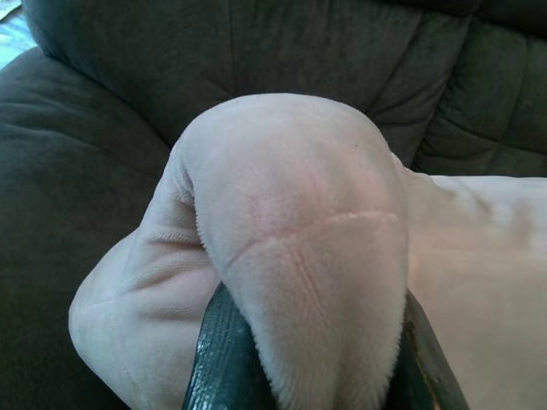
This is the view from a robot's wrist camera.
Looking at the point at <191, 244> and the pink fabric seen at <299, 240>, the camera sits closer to the pink fabric seen at <299, 240>.
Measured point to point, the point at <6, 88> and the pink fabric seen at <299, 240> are 53.7 centimeters apart.
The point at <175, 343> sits 9.5 centimeters from the camera.
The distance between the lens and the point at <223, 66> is 50.0 centimeters.
